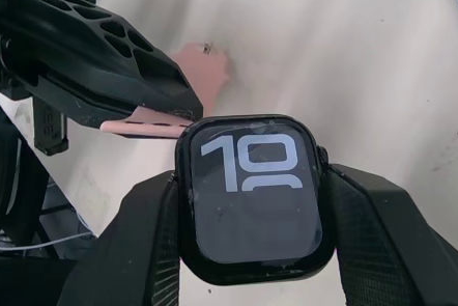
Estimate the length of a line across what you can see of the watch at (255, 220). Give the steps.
Physical size ≈ 3.8 cm
Endpoints: (249, 117), (260, 282)
Size in the image = √((260 − 249)² + (282 − 117)²) = 165 px
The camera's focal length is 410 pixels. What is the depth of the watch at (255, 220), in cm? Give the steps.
Depth = focal length × physical size / size in the image = 410 × 3.8 / 165 = 9.4 cm
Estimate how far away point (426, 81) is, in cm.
14.3
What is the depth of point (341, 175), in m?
0.088
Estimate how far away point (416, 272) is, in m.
0.061
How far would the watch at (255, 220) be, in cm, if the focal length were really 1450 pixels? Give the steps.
Depth = focal length × physical size / size in the image = 1450 × 3.8 / 165 = 33.4 cm
